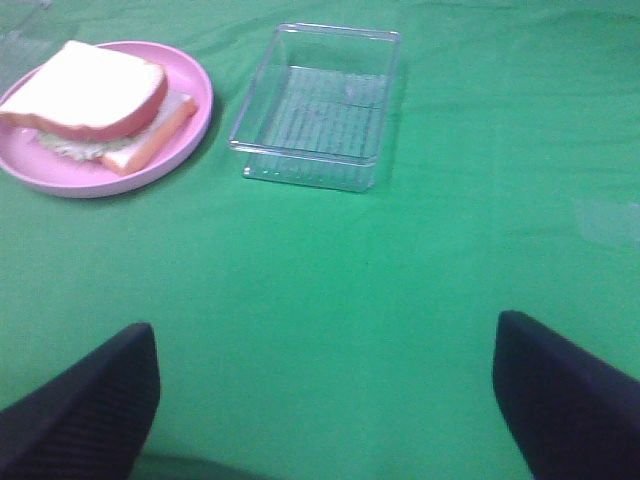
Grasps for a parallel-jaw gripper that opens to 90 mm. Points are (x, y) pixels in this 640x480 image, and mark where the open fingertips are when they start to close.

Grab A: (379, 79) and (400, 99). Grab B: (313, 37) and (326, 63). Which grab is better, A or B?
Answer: B

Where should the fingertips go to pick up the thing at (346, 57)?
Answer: [[365, 91], [411, 99]]

